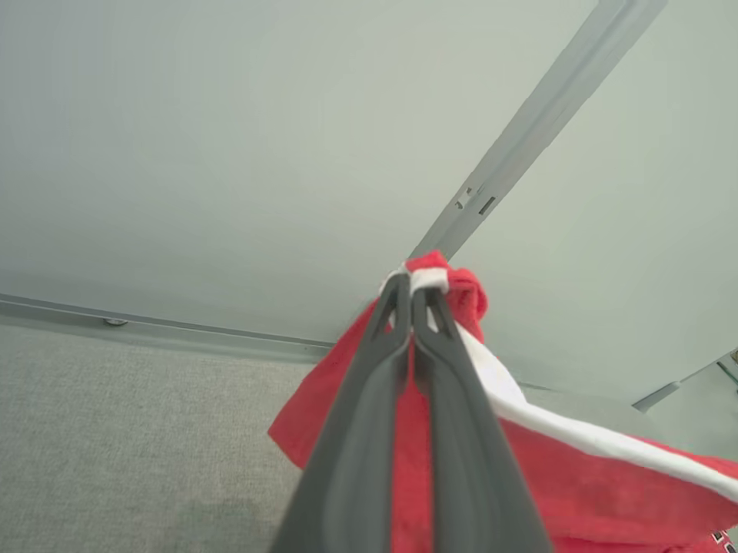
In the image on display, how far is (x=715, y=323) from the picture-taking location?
3.097 feet

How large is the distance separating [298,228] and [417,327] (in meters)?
0.487

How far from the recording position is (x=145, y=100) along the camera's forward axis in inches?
15.98

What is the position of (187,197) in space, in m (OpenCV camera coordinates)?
(-0.233, -0.104, 0.497)

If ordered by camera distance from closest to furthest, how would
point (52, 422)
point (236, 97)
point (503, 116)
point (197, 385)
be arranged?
point (52, 422) → point (197, 385) → point (236, 97) → point (503, 116)

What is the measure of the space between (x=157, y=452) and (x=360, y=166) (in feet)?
1.224

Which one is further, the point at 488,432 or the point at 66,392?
the point at 66,392

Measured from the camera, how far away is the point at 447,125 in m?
0.461

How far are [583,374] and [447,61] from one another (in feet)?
3.233

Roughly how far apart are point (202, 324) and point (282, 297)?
0.493ft

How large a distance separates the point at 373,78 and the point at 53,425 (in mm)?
415

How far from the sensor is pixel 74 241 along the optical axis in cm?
52.4

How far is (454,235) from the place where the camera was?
0.601m

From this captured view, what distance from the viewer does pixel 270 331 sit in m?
0.716

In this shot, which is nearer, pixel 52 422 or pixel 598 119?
pixel 52 422

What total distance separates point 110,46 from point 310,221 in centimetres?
28.8

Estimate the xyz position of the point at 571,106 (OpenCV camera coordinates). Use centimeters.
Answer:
(26.4, -22.3, 45.7)

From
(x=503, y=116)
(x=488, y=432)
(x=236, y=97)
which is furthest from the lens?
(x=503, y=116)

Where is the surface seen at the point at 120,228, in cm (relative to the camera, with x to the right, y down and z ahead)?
(-33.3, -6.5, 51.9)

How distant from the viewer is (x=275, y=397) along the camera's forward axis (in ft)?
1.127

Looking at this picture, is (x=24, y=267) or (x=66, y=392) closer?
(x=66, y=392)

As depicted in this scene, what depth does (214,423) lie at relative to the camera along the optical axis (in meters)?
0.301

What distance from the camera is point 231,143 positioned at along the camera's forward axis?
45.0cm
